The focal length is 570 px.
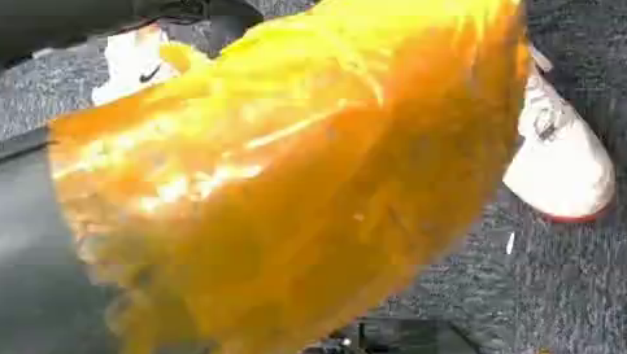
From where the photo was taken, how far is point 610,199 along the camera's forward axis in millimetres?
533

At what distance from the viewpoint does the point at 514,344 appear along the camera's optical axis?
60.3 cm

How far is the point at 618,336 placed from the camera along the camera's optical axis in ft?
1.855

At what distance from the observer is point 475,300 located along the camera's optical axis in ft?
2.044

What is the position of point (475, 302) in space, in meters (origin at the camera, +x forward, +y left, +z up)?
(0.622, -0.177, -0.137)

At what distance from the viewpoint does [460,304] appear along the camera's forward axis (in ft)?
2.064

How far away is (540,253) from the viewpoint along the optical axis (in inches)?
23.63

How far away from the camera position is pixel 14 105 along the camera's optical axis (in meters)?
0.967

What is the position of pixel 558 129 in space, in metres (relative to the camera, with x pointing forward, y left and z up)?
(0.524, -0.230, 0.045)

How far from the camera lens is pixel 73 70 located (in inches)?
36.12

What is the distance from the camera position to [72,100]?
2.970 feet

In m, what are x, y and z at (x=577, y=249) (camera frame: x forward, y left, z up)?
(0.587, -0.273, -0.075)

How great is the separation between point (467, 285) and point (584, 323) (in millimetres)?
120
